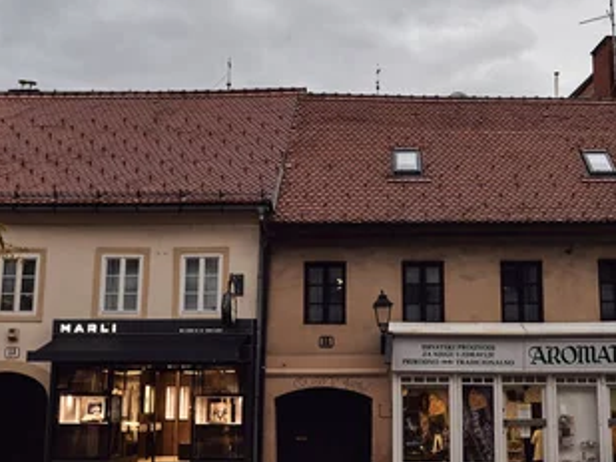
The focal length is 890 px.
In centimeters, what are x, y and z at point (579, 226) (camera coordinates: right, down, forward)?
(628, -12, 2029)

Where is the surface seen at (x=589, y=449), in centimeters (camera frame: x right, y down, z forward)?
(637, 495, 1969)

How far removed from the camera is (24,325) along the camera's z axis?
21504 mm

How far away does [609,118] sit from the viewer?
25.2 meters

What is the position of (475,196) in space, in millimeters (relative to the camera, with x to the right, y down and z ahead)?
(4107, -855, 21638)

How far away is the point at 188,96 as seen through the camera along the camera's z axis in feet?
88.9

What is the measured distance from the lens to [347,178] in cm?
2259

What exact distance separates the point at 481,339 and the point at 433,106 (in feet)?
29.6

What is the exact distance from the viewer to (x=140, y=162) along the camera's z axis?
76.8 ft

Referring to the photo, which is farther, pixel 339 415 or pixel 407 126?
pixel 407 126

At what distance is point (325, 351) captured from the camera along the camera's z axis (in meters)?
20.6

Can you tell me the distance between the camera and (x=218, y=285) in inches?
834

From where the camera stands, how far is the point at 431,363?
19935 mm

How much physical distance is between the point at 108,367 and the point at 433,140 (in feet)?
34.2

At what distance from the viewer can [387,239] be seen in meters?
21.1

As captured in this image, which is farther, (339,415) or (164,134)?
(164,134)

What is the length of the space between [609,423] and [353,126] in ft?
35.2

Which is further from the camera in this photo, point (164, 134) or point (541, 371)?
point (164, 134)

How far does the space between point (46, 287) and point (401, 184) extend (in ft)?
29.3

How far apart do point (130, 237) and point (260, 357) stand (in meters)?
4.30

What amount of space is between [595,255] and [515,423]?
14.4 ft
